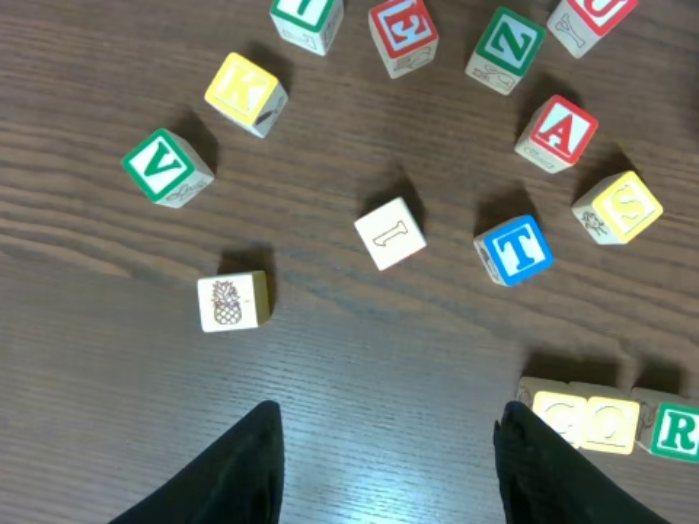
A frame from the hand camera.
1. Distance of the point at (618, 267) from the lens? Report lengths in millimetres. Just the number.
277
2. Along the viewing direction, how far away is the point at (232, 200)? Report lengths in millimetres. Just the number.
291
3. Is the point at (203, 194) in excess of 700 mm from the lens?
no
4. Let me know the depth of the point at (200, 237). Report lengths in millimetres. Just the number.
293
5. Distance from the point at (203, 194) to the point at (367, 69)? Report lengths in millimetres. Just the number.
124
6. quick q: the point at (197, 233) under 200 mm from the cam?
no
